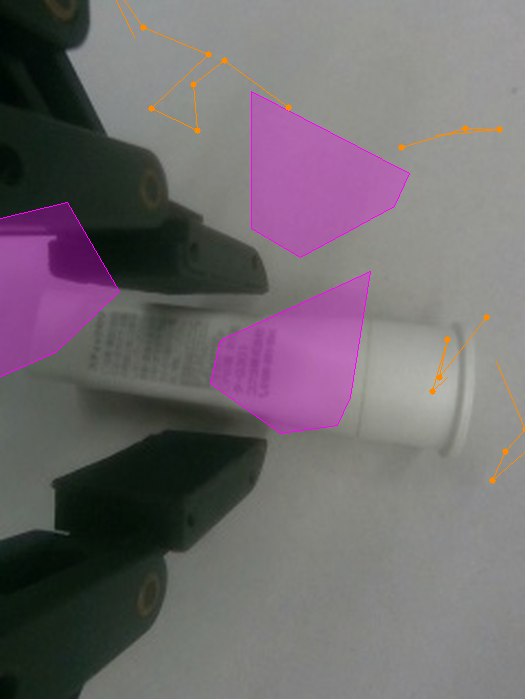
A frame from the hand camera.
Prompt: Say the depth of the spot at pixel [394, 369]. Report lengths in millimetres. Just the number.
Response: 86

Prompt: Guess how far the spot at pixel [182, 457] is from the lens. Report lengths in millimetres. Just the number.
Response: 82

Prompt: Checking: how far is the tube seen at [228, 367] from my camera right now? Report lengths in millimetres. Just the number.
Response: 93

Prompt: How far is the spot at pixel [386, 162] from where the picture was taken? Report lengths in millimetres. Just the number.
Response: 116

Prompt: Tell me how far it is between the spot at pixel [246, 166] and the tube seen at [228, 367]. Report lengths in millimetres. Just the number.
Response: 58

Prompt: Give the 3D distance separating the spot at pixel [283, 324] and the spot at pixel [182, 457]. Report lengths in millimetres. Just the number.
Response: 31

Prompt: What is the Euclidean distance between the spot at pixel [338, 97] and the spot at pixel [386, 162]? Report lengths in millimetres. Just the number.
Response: 22

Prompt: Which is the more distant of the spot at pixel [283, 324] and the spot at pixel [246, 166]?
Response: spot at pixel [246, 166]

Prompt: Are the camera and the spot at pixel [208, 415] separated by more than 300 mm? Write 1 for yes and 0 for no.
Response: 0

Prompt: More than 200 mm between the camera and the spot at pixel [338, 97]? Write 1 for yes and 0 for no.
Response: 0

